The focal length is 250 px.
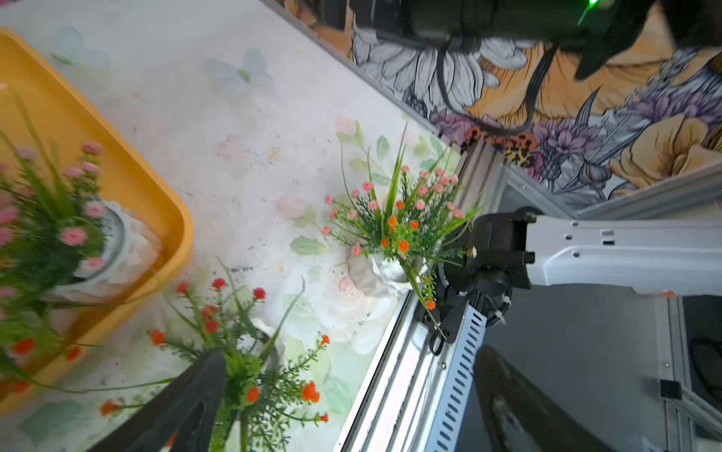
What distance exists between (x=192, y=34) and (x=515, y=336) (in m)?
0.73

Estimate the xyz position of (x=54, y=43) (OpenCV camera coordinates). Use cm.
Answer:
(-43.2, -23.6, 36.5)

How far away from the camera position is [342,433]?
0.31m

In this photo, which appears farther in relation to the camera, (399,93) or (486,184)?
(399,93)

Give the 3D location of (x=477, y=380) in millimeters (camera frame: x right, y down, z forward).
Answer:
(48, 58, 98)

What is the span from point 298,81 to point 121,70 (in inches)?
10.30

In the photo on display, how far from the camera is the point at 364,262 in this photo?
1.079ft

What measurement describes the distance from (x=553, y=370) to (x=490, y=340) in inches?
4.97

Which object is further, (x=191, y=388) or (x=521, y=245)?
(x=521, y=245)

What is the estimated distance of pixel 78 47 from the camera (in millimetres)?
372

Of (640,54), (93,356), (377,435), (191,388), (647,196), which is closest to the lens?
(191,388)

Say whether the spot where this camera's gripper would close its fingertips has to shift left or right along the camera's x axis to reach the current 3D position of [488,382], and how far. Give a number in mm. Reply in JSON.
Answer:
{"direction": "right", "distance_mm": 48}

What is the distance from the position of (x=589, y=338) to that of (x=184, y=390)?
652 millimetres

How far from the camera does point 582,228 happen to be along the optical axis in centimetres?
26.3

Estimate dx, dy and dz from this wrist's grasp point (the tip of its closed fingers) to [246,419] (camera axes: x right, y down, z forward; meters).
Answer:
(-0.073, 0.078, 0.077)

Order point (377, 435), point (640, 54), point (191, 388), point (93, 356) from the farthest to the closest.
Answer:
point (640, 54) > point (377, 435) > point (93, 356) > point (191, 388)

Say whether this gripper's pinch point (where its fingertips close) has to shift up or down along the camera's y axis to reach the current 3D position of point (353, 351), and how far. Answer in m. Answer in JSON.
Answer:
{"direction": "down", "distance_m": 0.117}

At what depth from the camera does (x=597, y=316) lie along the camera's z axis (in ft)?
1.64

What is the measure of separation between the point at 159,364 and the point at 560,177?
2.382ft

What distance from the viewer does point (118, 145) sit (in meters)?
0.28

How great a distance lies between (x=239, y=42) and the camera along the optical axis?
1.505ft

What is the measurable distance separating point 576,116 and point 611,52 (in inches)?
16.51

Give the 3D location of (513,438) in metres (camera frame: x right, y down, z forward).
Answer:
(0.052, 0.066, 0.081)

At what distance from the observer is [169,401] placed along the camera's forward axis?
0.218 feet

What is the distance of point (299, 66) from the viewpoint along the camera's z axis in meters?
0.48

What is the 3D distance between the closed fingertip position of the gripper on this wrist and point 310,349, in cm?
26.0
